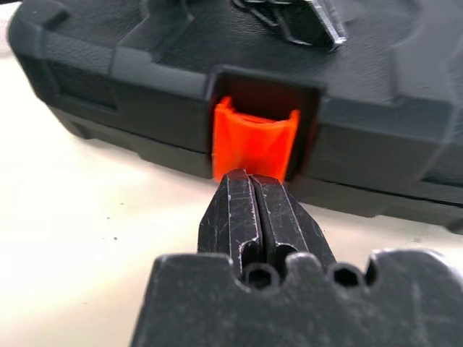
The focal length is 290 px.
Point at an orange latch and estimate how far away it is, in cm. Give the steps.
Position in the image: (255, 144)
Edge pixels: (213, 137), (291, 152)
Apparent size = sqrt((291 - 213)^2 + (152 - 137)^2) = 79 px
True size ≈ 2.8 cm
Distance = focal length * true size / apparent size = 290 * 2.8 / 79 = 10.3 cm
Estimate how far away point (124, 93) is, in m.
0.102
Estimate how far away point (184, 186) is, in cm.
14.4
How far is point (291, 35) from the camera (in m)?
0.103
